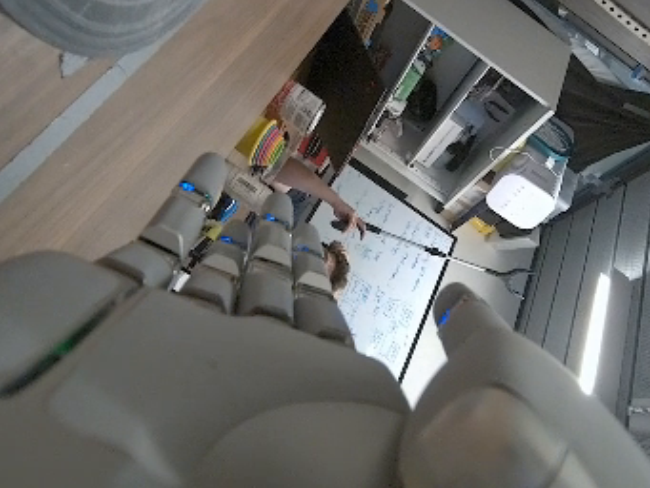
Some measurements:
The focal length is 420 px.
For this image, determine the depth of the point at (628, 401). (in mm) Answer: 1644 millimetres
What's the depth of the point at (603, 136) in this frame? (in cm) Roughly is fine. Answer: 192 centimetres
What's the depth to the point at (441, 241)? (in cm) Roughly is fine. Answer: 233 centimetres
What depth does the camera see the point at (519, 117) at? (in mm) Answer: 1792 millimetres
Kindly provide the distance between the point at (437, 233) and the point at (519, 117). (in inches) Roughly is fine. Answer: 30 inches
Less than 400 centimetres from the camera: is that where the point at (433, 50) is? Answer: Yes
